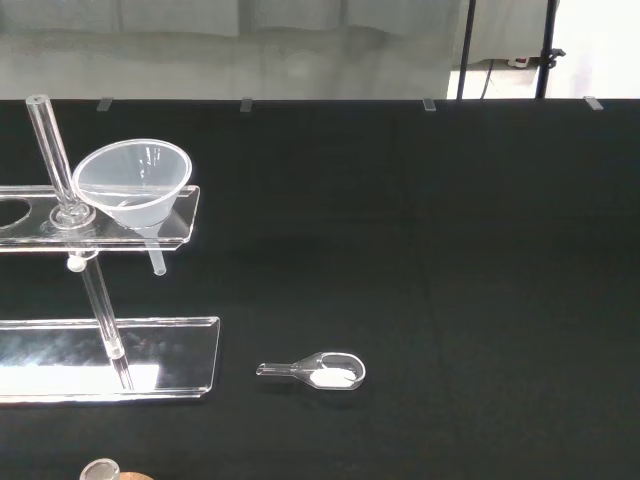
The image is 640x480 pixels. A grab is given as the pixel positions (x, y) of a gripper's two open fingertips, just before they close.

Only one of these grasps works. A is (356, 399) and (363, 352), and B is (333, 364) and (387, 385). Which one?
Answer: A

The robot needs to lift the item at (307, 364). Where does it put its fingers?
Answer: [[313, 346], [347, 398]]

